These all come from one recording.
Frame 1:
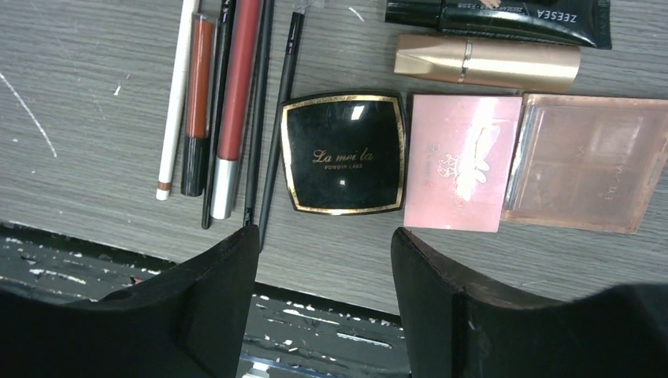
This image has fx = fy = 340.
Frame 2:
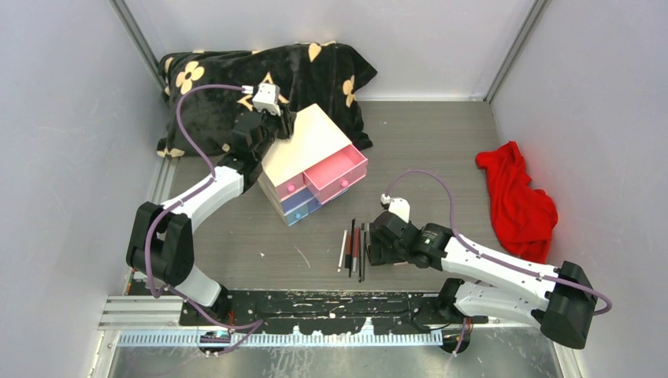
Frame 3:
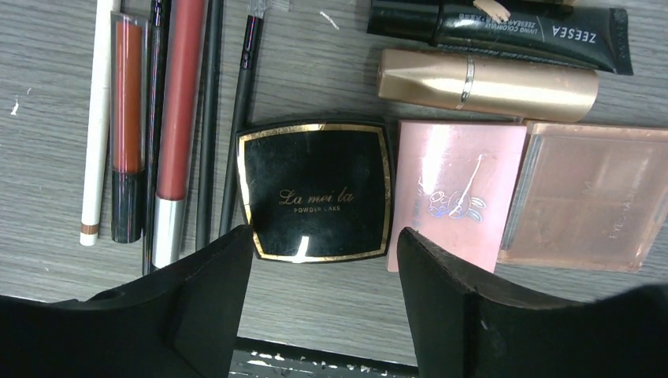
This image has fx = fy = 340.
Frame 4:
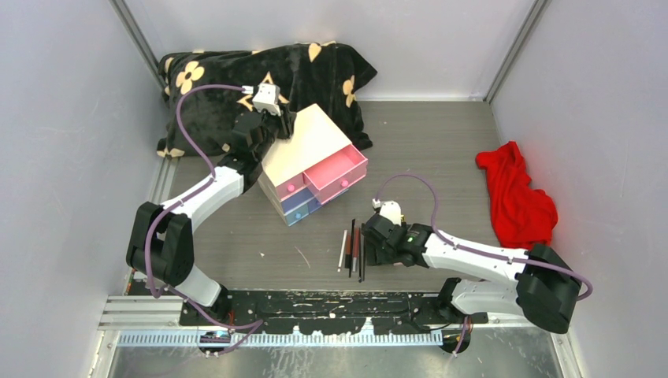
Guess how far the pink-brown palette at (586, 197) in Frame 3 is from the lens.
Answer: 6 in.
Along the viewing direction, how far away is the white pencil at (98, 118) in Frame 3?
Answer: Its depth is about 6 in.
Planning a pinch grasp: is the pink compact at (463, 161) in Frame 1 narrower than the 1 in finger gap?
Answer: No
